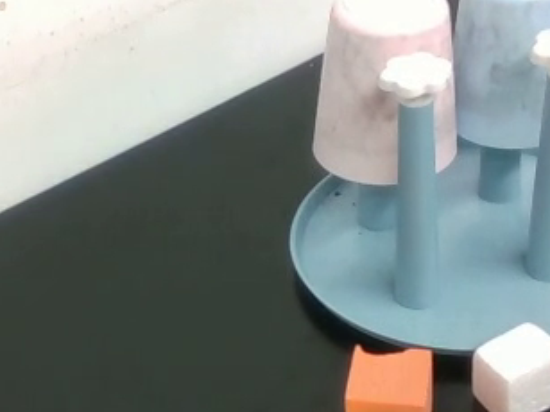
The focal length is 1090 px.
Prompt: Distance of pixel [352, 403] from the lens?
Response: 49.9cm

Prompt: Given 120cm, is the stand seen at [491, 312] nearer the camera than that? (yes/no)
Response: yes

Prompt: Compute the depth of pixel [513, 194] in camera coordinates.
Response: 65.7cm

Prompt: What's the range from the camera to pixel [104, 178]?
Response: 71.1cm

Prompt: What margin of depth does pixel [273, 85] have over pixel [56, 411]?
Response: 24.1cm

Prompt: How far off is pixel [398, 378] from whoever took this picture?
Response: 50.5cm

Prompt: what is distance between the stand seen at [491, 312] and pixel [34, 389]
Response: 24.3cm

